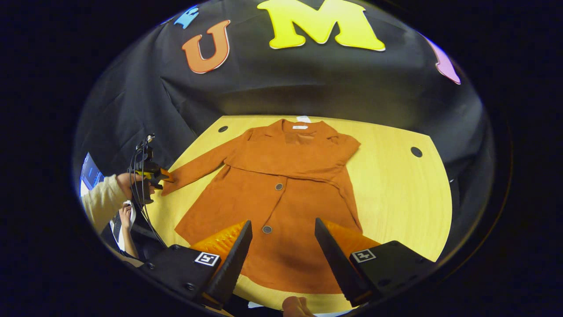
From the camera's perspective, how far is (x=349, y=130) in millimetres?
495

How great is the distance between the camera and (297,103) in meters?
0.542

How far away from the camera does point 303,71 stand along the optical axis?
0.378 meters

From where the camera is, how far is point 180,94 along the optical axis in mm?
614

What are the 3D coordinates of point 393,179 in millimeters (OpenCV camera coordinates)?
(310, 55, 304)

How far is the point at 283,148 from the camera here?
458 millimetres

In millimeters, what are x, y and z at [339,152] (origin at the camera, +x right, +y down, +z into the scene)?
(168, -30, 390)

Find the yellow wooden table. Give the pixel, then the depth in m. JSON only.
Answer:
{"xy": [395, 198], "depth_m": 0.263}

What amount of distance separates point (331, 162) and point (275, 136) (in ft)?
0.823

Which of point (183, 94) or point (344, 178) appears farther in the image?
point (183, 94)

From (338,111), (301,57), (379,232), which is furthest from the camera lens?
(338,111)

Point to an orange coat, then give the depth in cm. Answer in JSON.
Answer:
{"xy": [281, 198], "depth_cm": 33.3}

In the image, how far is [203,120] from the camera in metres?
0.813

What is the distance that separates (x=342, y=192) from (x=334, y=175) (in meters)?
0.057

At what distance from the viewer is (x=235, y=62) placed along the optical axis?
1.286 feet

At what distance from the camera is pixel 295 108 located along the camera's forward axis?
57.4 centimetres

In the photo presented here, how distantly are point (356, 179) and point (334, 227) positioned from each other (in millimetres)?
266

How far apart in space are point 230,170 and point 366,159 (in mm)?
433

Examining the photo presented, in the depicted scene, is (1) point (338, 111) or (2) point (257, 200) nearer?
(2) point (257, 200)
